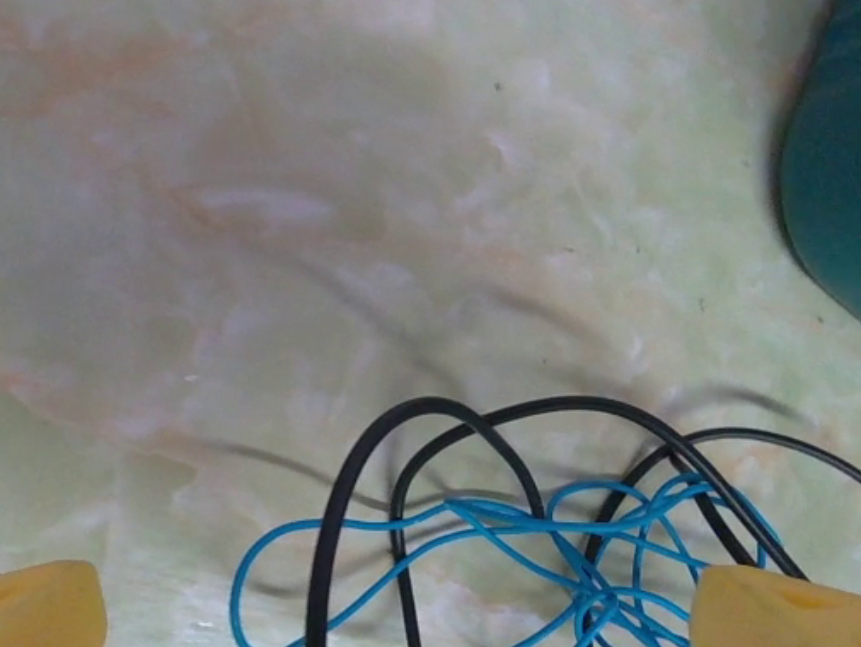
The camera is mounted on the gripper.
Question: Homework: given the wrist camera view, must the robot's hand move up or down to point directly at the dark teal plastic tub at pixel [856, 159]? Use a full sentence.
Answer: Judging by the wrist camera, the tool tip reaches alignment with the dark teal plastic tub by moving up.

Question: On which side, left or right, of the fingers is the dark teal plastic tub? Use a full sentence.
Answer: To center on the dark teal plastic tub, the arm must translate right.

Question: What depth would a depth sensor at the camera report for the dark teal plastic tub in millimetres? Use a full sentence.
Answer: Measured from the camera, the dark teal plastic tub is 180 millimetres away.

